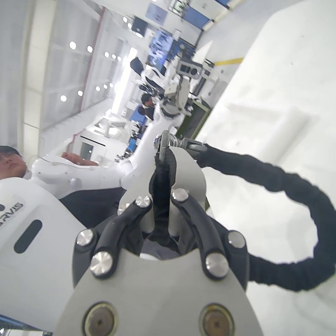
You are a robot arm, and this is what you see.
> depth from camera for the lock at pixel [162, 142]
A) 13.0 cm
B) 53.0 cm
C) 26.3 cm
A) 13.0 cm
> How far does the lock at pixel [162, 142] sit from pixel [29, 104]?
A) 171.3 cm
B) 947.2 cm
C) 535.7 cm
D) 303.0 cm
C) 535.7 cm
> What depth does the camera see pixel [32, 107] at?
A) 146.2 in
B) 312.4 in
A) 146.2 in
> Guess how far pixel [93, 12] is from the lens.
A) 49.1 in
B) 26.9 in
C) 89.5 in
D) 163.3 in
D) 163.3 in
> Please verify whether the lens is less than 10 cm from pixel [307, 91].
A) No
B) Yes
A) No
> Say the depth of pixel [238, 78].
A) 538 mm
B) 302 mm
A) 538 mm
